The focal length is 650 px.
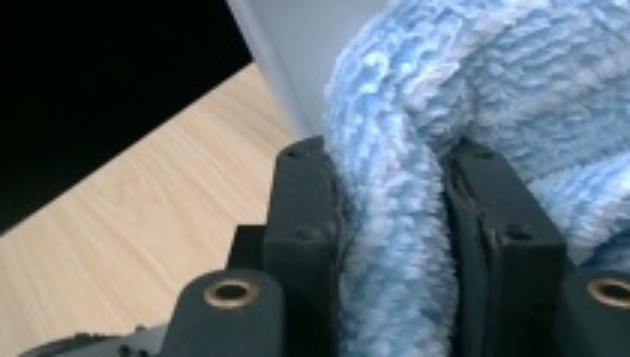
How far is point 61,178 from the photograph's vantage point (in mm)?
1103

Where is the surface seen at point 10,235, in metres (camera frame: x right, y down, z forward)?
(-0.246, 0.046, 0.532)

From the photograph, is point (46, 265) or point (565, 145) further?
point (46, 265)

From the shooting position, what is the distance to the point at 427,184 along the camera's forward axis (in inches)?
3.48

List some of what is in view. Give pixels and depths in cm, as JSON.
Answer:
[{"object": "blue-and-white towelling cloth", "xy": [592, 115], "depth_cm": 10.1}]

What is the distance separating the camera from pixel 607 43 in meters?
0.096

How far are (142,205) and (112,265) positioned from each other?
0.058m

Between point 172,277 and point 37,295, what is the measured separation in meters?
0.107

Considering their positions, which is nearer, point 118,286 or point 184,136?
point 118,286

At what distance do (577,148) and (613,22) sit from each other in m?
0.021

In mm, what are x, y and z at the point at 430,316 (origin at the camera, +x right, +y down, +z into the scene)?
(15, 17, 83)

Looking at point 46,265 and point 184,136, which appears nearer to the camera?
point 46,265

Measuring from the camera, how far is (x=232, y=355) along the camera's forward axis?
2.37 inches

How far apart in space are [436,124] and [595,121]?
28 millimetres

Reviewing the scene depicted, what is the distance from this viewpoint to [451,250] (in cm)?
8.7

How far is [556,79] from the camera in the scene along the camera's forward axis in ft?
0.319

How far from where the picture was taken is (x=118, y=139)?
1.113m

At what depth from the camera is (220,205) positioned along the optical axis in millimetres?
486
